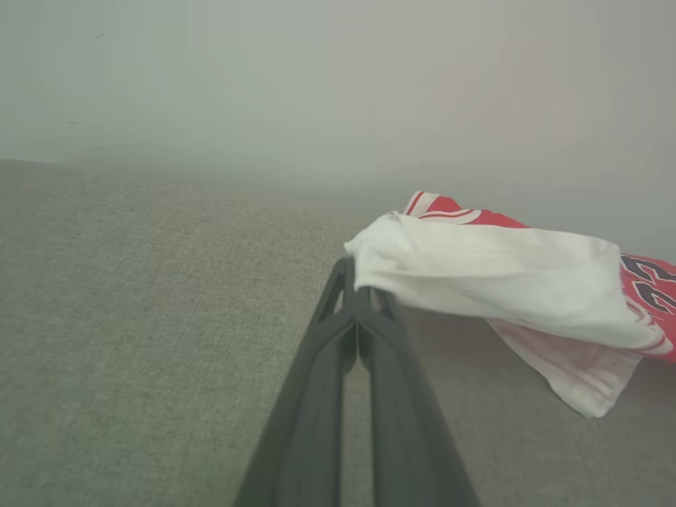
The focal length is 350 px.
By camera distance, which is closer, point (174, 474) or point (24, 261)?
point (174, 474)

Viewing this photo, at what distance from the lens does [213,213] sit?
285mm

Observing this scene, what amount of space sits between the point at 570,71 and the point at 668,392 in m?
0.305

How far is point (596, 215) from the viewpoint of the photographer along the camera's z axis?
16.75 inches

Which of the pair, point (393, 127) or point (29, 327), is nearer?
point (29, 327)

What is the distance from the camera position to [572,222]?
0.439 meters

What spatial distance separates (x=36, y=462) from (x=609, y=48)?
0.508 meters

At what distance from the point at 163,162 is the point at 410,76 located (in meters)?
0.319

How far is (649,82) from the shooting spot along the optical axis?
313 mm

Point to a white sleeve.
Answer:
(487, 282)

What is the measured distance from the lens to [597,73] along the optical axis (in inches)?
12.54

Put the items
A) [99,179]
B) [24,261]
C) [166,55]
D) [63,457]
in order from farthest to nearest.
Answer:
1. [166,55]
2. [99,179]
3. [24,261]
4. [63,457]

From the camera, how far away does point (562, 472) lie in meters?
0.174

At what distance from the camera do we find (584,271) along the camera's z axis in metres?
0.132

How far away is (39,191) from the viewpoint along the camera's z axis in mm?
271

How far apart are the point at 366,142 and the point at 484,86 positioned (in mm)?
146

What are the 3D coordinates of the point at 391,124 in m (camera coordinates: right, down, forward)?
(0.063, -0.153, 0.398)

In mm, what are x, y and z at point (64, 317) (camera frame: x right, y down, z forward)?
(-147, 34, 198)
